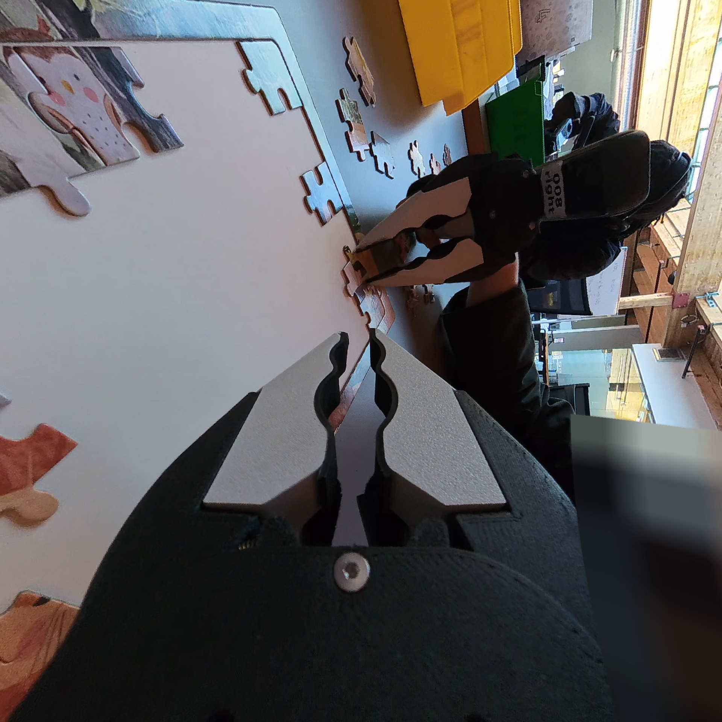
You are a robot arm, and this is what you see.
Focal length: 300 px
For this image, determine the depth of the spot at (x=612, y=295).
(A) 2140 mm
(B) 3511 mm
B

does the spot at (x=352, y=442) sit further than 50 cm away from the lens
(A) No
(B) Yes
A

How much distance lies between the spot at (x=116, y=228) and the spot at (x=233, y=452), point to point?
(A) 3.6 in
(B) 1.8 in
A

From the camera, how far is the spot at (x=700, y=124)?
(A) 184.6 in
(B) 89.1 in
A

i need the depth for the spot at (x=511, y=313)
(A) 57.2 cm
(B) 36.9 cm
B

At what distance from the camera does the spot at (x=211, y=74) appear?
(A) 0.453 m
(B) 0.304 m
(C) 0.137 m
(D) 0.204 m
C

